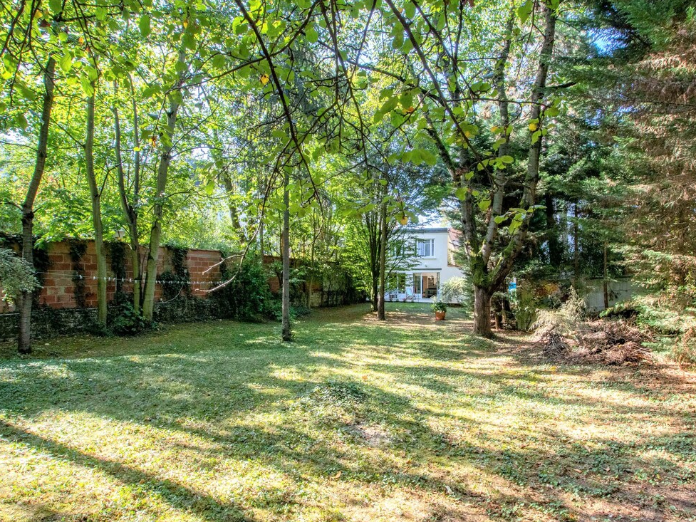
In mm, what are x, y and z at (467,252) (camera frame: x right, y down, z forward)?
(2437, -180, 8141)

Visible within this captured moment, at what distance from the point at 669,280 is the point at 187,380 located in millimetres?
6239

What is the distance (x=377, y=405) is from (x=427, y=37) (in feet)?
10.0

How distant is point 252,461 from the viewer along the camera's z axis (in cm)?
260

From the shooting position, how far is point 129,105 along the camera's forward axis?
7.53 metres

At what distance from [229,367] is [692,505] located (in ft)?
14.5

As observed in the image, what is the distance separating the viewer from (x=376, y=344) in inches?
297

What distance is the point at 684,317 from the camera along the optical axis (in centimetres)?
482

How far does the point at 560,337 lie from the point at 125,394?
21.2ft

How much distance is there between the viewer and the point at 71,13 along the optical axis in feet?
13.1

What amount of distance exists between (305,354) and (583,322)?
4999 mm

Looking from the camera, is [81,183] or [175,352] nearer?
[175,352]

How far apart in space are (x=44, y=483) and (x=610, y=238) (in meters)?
7.70

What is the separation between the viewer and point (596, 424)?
3.58 meters

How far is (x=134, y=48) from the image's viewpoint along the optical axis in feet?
15.8

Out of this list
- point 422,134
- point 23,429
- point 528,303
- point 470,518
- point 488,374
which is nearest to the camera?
point 422,134

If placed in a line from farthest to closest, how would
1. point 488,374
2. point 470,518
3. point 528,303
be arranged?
point 528,303
point 488,374
point 470,518

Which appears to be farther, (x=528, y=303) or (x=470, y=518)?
(x=528, y=303)

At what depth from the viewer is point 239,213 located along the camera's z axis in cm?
262

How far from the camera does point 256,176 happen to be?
7.07 metres

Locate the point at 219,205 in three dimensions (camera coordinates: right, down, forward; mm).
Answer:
(-4018, -1722, 11792)

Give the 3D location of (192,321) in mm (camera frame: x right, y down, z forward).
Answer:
(-3924, 1519, 9585)

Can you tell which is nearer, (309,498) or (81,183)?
(309,498)
